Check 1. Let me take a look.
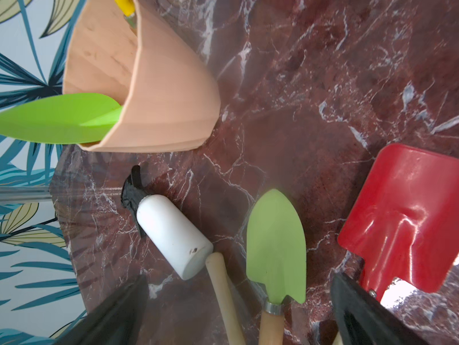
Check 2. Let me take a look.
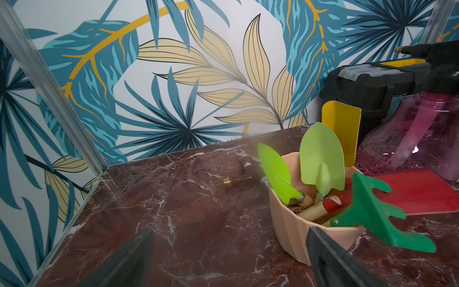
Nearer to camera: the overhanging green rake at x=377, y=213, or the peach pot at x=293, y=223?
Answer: The overhanging green rake
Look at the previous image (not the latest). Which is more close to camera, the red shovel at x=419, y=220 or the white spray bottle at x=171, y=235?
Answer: The red shovel
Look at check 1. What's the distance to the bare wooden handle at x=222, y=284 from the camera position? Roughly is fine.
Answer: 0.22 meters
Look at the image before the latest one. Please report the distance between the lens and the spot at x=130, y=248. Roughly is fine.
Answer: 0.35 meters
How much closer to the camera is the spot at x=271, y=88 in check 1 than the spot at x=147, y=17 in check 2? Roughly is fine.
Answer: 0.19 meters
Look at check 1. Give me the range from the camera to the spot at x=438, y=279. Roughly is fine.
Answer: 0.13 meters
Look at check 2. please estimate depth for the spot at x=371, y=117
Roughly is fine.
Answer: 0.41 meters
